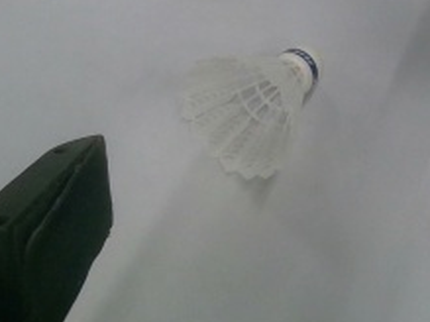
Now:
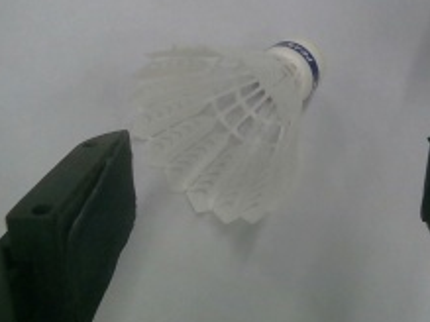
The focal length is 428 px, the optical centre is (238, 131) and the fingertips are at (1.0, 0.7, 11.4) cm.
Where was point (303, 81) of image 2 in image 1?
[305, 79]
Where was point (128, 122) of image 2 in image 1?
[178, 108]
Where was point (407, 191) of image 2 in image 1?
[390, 164]
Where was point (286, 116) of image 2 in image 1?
[289, 106]
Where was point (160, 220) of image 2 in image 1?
[200, 178]
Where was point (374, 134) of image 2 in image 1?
[363, 119]
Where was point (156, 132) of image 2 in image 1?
[198, 115]
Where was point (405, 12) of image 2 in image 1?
[396, 20]
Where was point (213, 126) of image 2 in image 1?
[238, 111]
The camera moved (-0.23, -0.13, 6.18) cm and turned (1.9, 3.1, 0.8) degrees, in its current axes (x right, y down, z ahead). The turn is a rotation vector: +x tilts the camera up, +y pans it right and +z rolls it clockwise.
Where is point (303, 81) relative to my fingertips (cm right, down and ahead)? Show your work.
Same point in image 1: (305, 79)
Lens distortion: small
With the camera's turn undone = (305, 79) rotated by (-1.9, -3.1, -0.8) degrees = (281, 93)
Parallax in x = 281 - 303 = -22 px
Pixels from centre = 281 - 238 = 43 px
Depth = (focal length * move right - pixels from centre * move ahead) / parallax = (428 * (-0.23) - 43 * 6.18) / (-22) = (-98.44 - 265.74) / (-22) = -364.18 / (-22) = 16.6 cm
Right of the camera = (x - centre x) * depth / focal length = (303 - 238) * 16.6 / 428 = 2.5 cm
Down from the camera = (y - centre y) * depth / focal length = (81 - 131) * 16.6 / 428 = -1.9 cm
From the fingertips = (right, down, depth) - fingertips = (2.5, -1.9, 16.6) - (1.0, 0.7, 11.4) = (1.5, -2.6, 5.2) cm
Between the fingers? no
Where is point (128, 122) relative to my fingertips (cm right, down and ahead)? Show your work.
Same point in image 1: (178, 108)
Lens distortion: small
With the camera's turn undone = (178, 108) rotated by (-1.9, -3.1, -0.8) degrees = (154, 123)
Parallax in x = 154 - 128 = 26 px
Pixels from centre = 154 - 238 = -84 px
Depth = (focal length * move right - pixels from centre * move ahead) / parallax = (428 * (-0.23) - (-84) * 6.18) / 26 = (-98.44 - (-519.12)) / 26 = 420.68 / 26 = 16.2 cm
Right of the camera = (x - centre x) * depth / focal length = (128 - 238) * 16.2 / 428 = -4.2 cm
Down from the camera = (y - centre y) * depth / focal length = (122 - 131) * 16.2 / 428 = -0.3 cm
From the fingertips = (right, down, depth) - fingertips = (-4.2, -0.3, 16.2) - (1.0, 0.7, 11.4) = (-5.2, -1.0, 4.8) cm
Between the fingers? no
